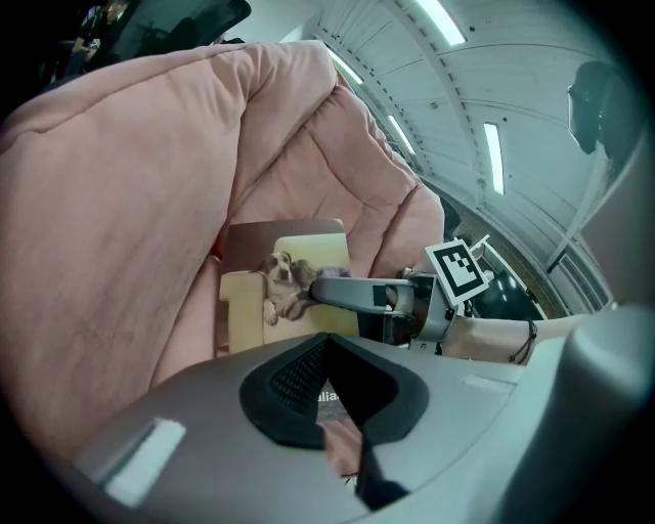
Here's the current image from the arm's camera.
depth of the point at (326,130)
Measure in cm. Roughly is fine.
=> The point at (326,130) sits about 27cm away.
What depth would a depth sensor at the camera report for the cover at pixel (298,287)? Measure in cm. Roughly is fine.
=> The depth is 15cm.
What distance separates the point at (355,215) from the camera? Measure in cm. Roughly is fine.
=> It's 39cm away.
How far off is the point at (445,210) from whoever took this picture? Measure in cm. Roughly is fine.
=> The camera is 101cm from the point at (445,210).
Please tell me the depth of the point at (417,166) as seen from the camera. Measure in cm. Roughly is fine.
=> Around 414cm.
